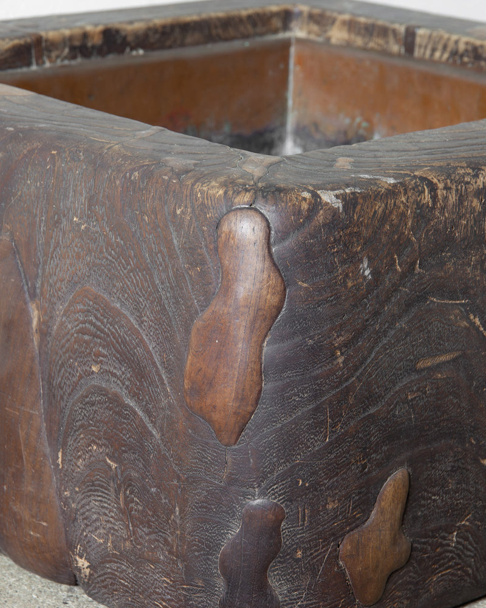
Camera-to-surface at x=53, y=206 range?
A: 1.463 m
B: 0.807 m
B: 0.807 m
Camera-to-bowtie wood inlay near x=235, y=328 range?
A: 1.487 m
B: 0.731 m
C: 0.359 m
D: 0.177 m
B: 0.731 m
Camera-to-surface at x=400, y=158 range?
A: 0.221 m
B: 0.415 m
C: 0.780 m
C: 0.780 m
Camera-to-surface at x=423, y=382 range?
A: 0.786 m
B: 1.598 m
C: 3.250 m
A: 0.786 m
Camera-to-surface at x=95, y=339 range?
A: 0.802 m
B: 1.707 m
A: 0.802 m
